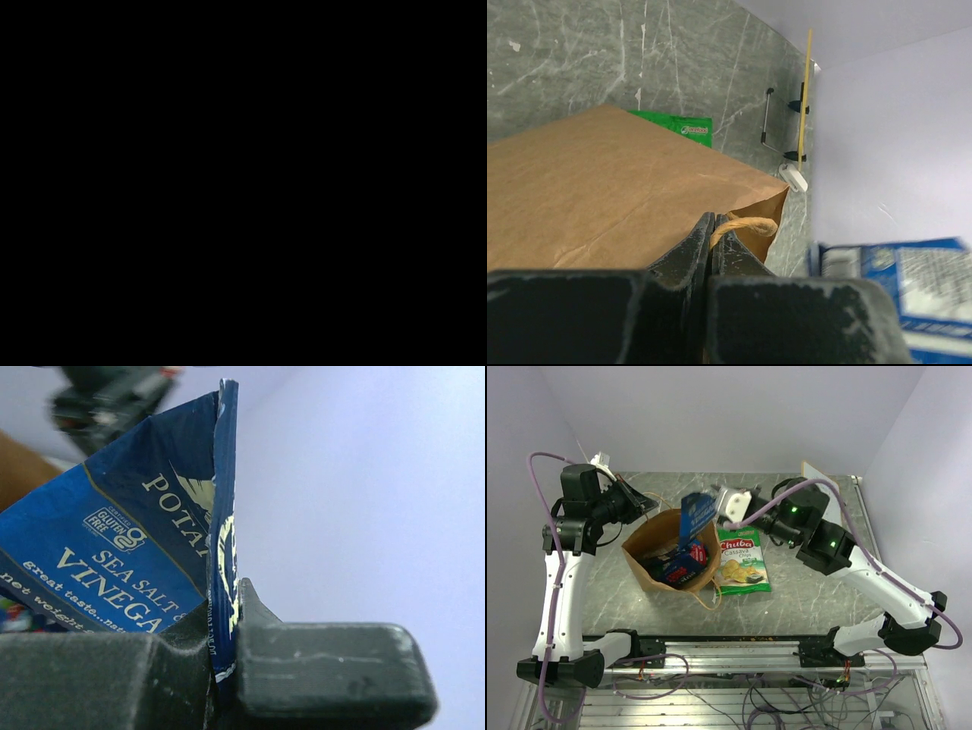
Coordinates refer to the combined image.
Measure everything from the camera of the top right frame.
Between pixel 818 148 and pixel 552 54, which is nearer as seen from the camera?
pixel 552 54

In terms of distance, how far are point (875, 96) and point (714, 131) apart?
1.737 ft

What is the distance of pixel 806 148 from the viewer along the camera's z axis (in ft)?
3.05

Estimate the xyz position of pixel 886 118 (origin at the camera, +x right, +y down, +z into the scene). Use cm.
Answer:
(44.5, -18.5, 83.4)

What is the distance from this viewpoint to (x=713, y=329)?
31 millimetres

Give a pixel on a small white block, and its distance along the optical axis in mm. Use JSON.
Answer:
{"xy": [793, 177], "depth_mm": 792}

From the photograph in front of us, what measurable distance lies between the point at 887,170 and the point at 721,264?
2.836 ft

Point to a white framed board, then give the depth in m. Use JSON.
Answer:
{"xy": [880, 144], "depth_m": 0.841}

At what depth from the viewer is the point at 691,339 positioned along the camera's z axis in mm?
66

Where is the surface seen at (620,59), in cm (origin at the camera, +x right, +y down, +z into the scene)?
(-17.8, -20.6, 48.4)

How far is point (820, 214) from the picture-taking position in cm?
95.4

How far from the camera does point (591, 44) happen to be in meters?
0.45

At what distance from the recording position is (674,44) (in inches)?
22.15

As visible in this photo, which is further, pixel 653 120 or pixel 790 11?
pixel 790 11

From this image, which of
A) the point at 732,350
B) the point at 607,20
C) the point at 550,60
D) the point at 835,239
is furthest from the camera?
the point at 835,239

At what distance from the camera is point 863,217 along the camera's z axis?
0.86m

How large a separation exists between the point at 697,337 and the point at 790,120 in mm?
827

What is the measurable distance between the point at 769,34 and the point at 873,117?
1.249 ft

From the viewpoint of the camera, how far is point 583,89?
443 millimetres
